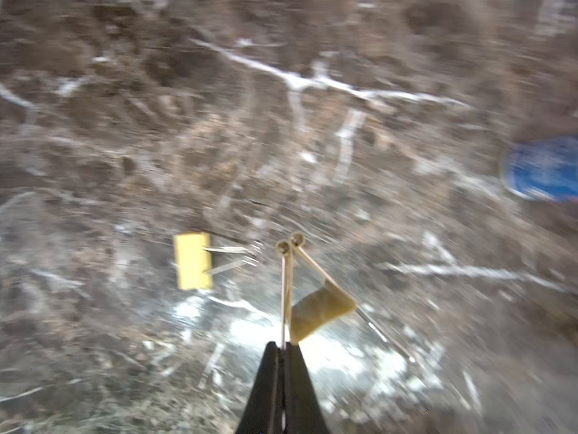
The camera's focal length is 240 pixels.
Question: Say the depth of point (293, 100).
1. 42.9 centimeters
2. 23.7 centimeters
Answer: 2

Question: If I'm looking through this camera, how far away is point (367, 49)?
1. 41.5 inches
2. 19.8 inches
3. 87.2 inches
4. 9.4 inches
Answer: 4

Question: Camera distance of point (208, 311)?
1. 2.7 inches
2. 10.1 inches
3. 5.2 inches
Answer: 2

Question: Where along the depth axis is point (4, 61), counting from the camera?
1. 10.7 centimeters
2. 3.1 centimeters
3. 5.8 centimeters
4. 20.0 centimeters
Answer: 4

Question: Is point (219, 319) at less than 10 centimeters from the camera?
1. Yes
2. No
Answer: 2

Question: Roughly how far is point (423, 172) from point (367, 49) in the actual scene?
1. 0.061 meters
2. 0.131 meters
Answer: 2

